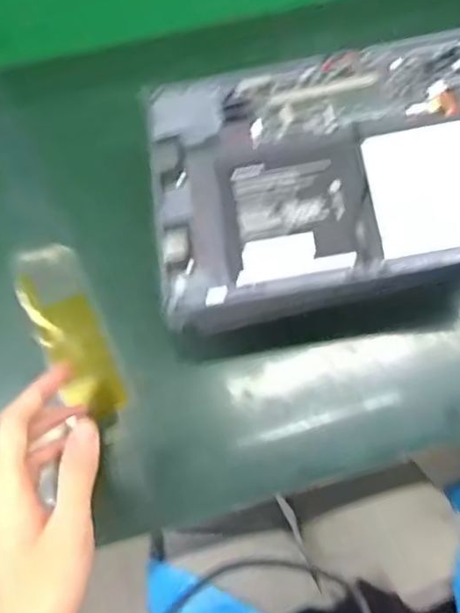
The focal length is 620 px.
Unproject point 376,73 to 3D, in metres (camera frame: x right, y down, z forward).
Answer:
(0.100, -0.160, 0.415)

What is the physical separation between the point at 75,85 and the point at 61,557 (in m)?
0.382

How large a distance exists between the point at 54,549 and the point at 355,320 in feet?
0.993

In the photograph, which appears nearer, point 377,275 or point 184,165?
point 377,275

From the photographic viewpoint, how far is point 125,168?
1.693 feet

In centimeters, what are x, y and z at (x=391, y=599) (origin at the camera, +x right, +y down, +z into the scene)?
(14.1, 25.5, 54.1)

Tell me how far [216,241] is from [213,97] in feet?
0.357

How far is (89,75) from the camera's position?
0.540 m

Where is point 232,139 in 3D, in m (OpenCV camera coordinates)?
(0.002, -0.114, 0.420)

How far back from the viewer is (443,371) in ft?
1.489

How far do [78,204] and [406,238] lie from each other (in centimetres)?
26.3

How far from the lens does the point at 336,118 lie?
408 mm

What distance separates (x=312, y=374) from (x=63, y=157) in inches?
10.61

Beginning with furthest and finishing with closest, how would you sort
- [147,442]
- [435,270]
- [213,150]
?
[147,442], [213,150], [435,270]

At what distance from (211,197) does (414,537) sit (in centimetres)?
39.6

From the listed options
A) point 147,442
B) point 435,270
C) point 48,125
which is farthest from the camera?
point 48,125

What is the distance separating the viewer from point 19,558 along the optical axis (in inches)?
12.97

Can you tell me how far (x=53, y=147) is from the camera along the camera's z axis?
517 millimetres

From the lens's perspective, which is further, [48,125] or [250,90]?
[48,125]

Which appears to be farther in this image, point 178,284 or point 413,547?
point 413,547

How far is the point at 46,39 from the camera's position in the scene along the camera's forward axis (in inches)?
32.17

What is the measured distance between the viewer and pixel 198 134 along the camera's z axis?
0.424 metres

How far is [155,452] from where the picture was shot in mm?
462
